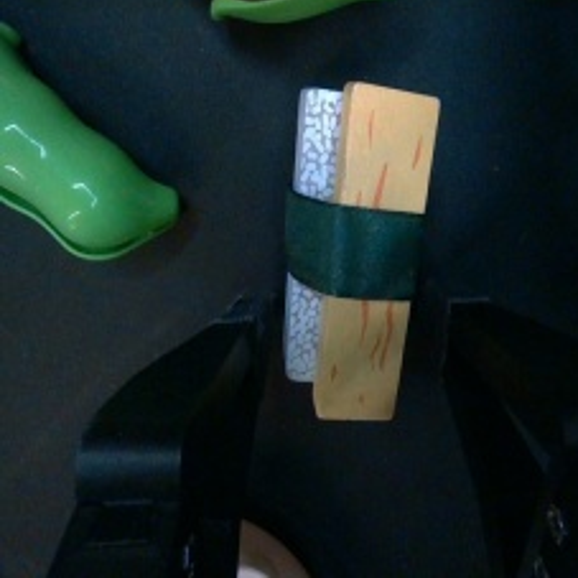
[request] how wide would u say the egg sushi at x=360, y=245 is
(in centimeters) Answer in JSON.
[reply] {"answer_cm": 4.1}
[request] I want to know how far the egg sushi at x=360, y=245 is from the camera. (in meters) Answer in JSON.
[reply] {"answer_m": 0.117}
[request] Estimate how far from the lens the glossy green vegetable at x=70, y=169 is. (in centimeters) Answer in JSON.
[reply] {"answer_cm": 11.9}
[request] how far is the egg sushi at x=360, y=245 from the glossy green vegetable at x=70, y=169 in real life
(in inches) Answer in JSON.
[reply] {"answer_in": 3.5}
